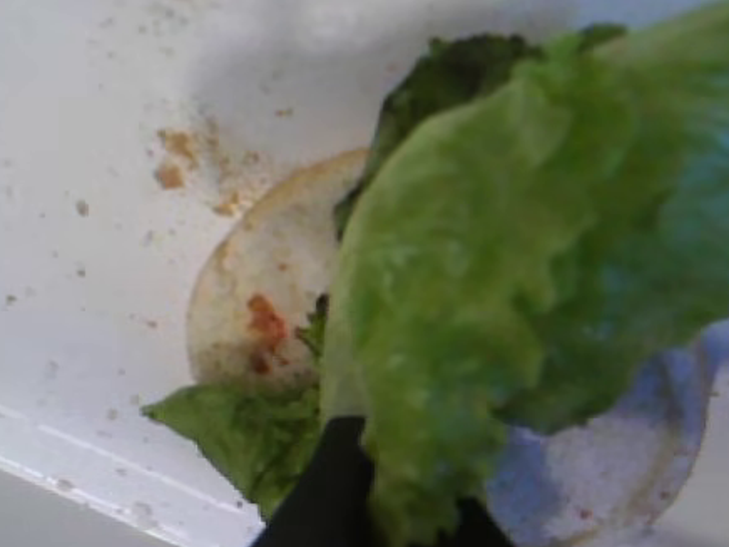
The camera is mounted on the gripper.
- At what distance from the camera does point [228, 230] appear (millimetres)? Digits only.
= 154
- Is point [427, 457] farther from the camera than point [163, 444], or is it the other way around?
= point [163, 444]
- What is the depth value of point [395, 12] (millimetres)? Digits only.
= 129
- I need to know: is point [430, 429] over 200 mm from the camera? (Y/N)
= N.
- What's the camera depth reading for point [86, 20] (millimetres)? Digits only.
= 141
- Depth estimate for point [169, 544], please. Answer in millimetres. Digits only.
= 194
